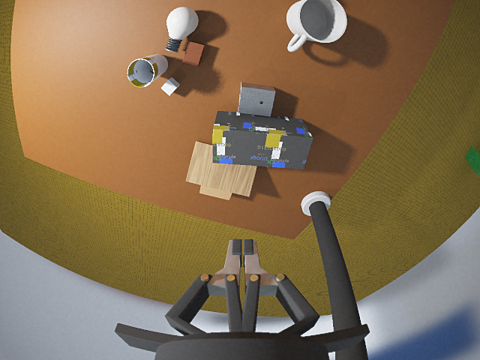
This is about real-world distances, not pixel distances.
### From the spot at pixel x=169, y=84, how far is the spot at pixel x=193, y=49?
3.3 inches

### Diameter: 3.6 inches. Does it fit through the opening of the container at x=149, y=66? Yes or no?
No

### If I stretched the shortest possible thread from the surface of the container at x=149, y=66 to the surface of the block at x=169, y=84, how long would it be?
0.7 inches

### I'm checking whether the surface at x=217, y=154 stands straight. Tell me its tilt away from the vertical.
90°

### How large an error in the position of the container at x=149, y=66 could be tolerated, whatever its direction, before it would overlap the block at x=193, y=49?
1.4 inches

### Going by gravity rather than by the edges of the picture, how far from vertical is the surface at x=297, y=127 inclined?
0°

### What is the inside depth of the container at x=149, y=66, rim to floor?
3.3 inches

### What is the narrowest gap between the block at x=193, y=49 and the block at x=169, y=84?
1.7 inches

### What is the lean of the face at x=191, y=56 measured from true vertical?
90°

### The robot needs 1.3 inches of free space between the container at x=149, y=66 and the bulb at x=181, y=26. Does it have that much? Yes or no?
No

